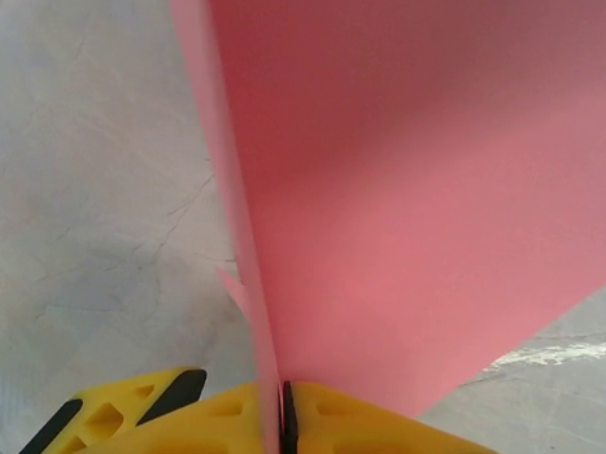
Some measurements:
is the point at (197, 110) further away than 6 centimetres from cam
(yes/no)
Yes
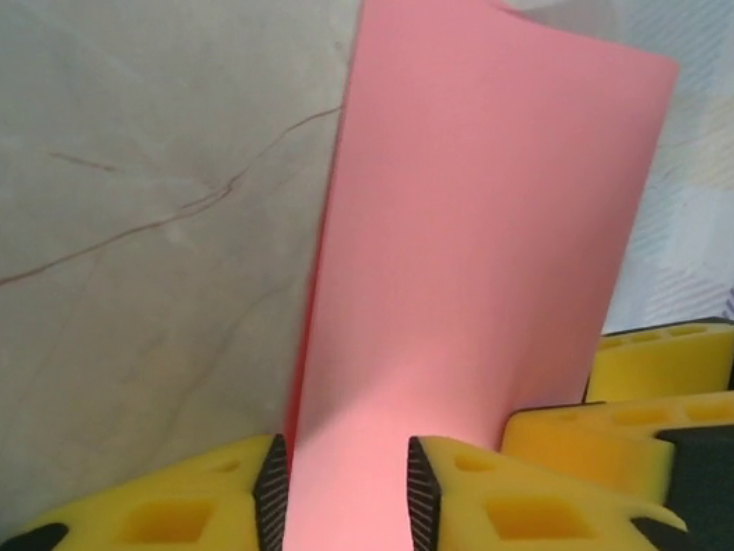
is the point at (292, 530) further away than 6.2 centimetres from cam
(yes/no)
Yes
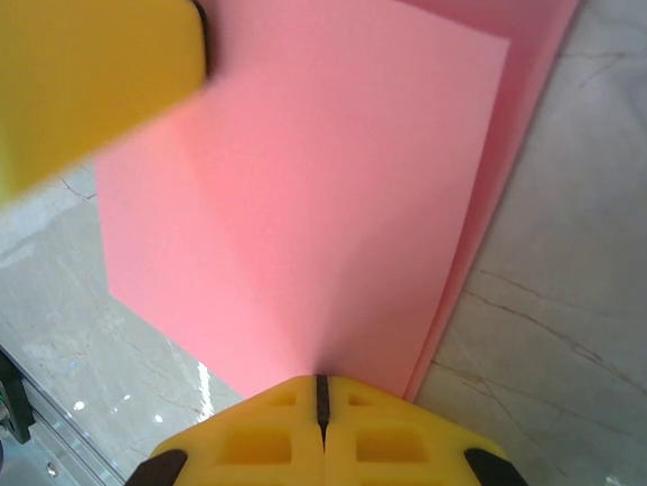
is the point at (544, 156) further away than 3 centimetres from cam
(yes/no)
Yes
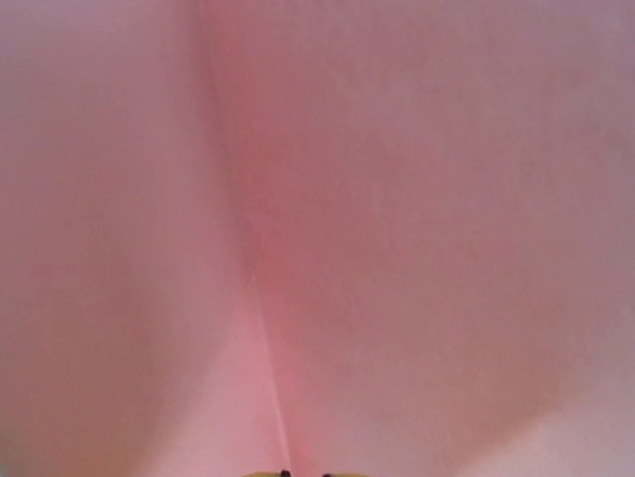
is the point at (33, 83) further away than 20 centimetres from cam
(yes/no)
No
